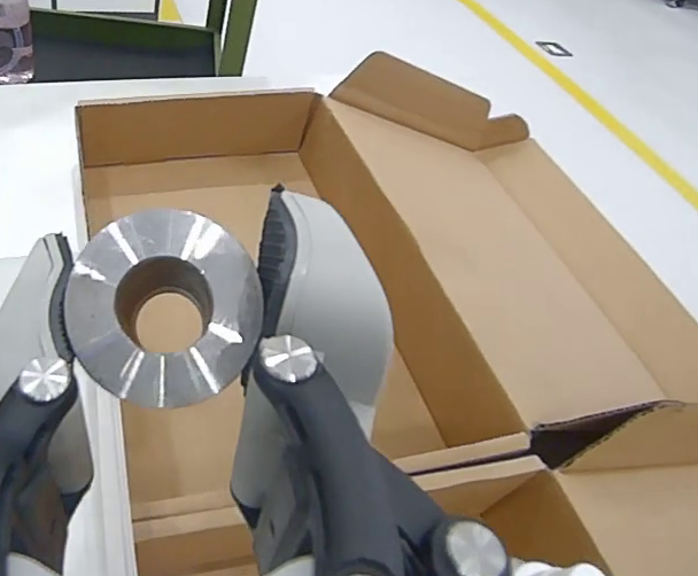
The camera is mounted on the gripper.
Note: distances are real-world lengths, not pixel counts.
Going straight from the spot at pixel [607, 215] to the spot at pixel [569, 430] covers 146.7 centimetres.
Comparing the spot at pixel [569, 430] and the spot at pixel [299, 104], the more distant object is the spot at pixel [299, 104].
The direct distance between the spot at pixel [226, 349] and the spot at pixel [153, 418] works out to 25.3 centimetres.
